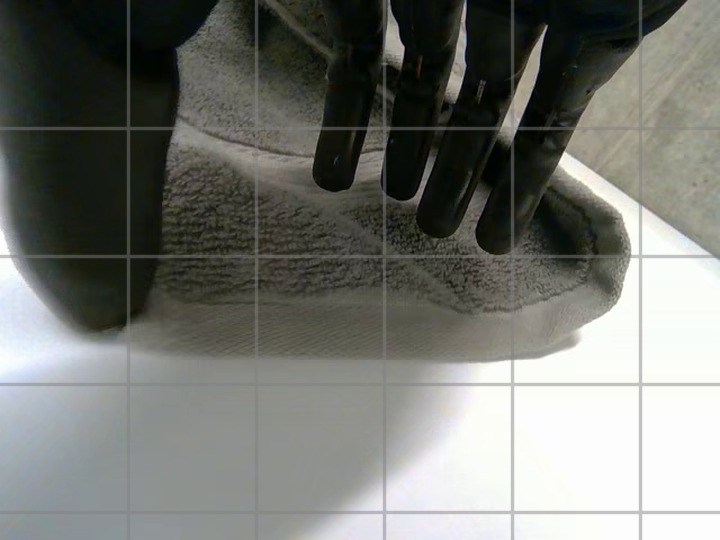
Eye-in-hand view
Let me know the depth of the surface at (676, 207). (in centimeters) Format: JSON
{"result_cm": 57.8}
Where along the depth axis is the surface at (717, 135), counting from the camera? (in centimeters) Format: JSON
{"result_cm": 54.2}
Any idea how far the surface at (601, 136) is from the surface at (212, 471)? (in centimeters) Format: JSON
{"result_cm": 68.0}
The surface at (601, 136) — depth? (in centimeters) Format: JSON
{"result_cm": 62.9}
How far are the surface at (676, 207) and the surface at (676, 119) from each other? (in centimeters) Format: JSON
{"result_cm": 11.3}
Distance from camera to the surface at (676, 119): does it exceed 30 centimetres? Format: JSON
{"result": true}
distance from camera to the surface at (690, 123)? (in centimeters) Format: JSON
{"result_cm": 55.8}
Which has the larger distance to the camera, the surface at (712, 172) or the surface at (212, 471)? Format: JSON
{"result": "surface at (712, 172)"}
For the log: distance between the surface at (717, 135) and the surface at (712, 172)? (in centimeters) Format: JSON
{"result_cm": 4.5}
